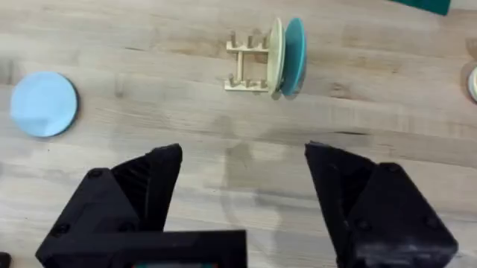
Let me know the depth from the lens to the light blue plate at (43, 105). About 47.2cm.
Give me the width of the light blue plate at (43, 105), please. Somewhere near 11.8cm.
